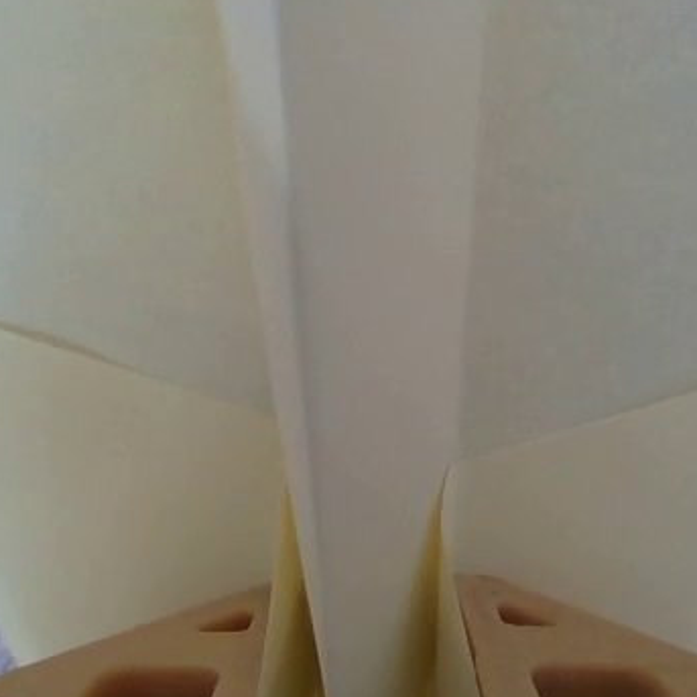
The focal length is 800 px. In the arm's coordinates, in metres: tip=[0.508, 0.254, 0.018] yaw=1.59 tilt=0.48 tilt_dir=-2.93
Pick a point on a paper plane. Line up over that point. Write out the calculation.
Paper plane: at (643, 149)
Going straight down, the gripper lands at: (379, 615)
Error right in the picture ≈ 0.030 m
Error up in the picture ≈ 0.053 m
Picture right, in the arm's axes = (cos(yaw), sin(yaw)) = (cos(1.59), sin(1.59)) = (-0.019, 1.000)
Picture up, in the arm's axes = (-sin(yaw), cos(yaw)) = (-1.000, -0.019)
Move = error right · picture right + error up · picture up = 0.030 · (-0.019, 1.000) + 0.053 · (-1.000, -0.019) = (-0.054, 0.029) m
Goal = tip + move = (0.508, 0.254) + (-0.054, 0.029) = (0.454, 0.283) m
Length of the move = √((-0.054)² + 0.029²) = 0.061 m
Lined up before the move (within 0.02 m)? 0.061 ≥ 0.02, so no
